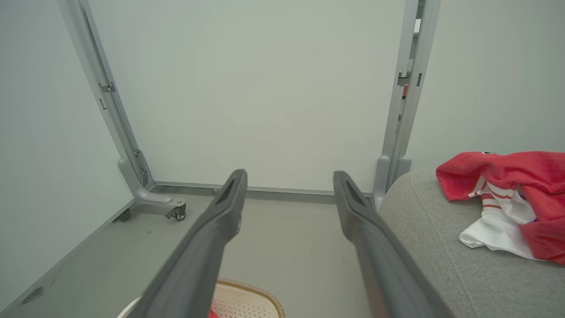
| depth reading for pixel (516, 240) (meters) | 0.238 |
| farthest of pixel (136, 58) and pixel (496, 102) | pixel (136, 58) |
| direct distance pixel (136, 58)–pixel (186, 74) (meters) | 0.177 |
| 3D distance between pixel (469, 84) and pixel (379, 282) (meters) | 0.740 |
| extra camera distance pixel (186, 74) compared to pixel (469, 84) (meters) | 0.120 |
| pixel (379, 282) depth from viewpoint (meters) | 0.062 |
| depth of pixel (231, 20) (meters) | 0.599 |
